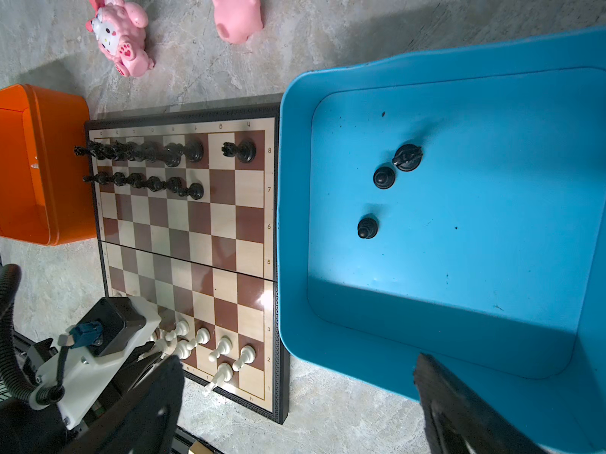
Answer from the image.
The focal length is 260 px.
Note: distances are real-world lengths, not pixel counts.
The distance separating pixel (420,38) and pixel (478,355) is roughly 0.213 m.
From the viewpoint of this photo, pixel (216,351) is 0.257 m away.
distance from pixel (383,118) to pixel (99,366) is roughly 0.267 m
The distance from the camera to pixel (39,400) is 0.181 m.
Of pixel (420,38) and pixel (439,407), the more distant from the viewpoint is pixel (420,38).
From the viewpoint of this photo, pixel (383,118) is 0.188 m away.
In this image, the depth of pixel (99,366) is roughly 0.184 m.
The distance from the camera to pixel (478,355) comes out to 0.188 m.
